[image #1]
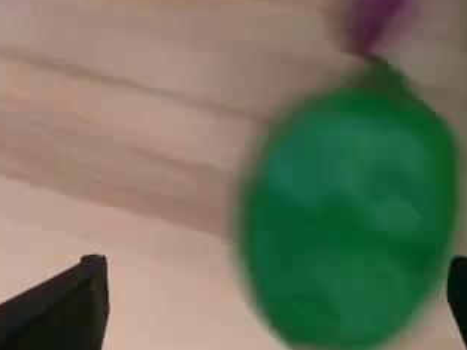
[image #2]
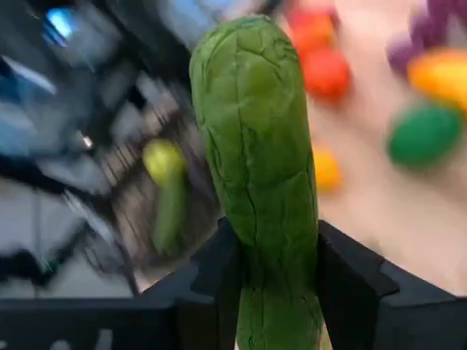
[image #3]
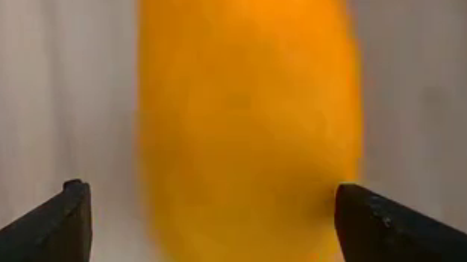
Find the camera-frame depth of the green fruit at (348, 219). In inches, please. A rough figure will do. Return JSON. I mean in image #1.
{"value_in": 5}

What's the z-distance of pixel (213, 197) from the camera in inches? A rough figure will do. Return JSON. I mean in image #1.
{"value_in": 7}

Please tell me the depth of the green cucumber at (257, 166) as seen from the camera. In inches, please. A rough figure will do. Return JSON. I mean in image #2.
{"value_in": 3}

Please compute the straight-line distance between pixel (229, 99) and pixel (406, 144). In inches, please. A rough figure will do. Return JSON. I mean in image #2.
{"value_in": 13}

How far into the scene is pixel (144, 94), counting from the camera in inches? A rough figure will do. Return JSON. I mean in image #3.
{"value_in": 4}

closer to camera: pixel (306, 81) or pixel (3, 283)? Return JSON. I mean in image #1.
{"value": "pixel (306, 81)"}

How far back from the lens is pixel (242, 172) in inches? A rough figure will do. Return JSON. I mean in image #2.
{"value_in": 3}

